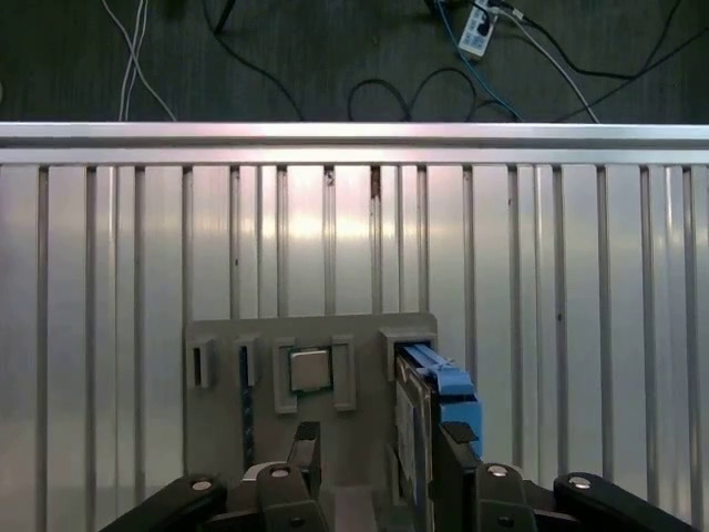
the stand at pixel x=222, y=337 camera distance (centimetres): 35.8
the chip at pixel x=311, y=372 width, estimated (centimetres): 3.1
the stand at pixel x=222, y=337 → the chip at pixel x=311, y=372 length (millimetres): 79
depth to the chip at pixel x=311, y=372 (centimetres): 35.2
